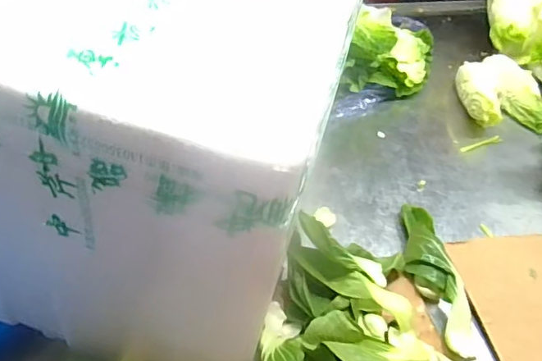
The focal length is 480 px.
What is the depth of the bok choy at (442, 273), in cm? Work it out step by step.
Edge pixels: (401, 208), (474, 359)
Physical size ≈ 23.0 cm
Size in pixels = sqrt((474 - 401)^2 + (359 - 208)^2) = 168 px
Depth = focal length * physical size / size in pixels = 480 * 23.0 / 168 = 65.7 cm
